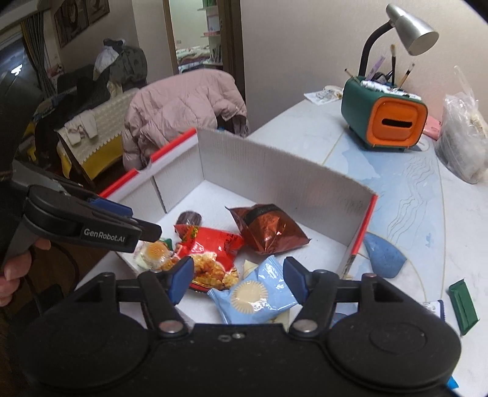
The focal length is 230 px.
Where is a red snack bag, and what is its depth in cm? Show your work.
Location: (212, 248)
Edge pixels: (200, 291), (210, 228)
Span in pixels = √((210 - 200)² + (291 - 228)²) = 64 px
True span ≈ 7.1 cm
Depth = focal length · true span / span in pixels = 230 · 7.1 / 64 = 25.5 cm
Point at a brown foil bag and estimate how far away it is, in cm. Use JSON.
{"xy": [267, 228], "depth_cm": 25.3}
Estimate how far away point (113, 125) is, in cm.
140.7
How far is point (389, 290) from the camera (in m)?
0.071
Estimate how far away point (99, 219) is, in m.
0.121
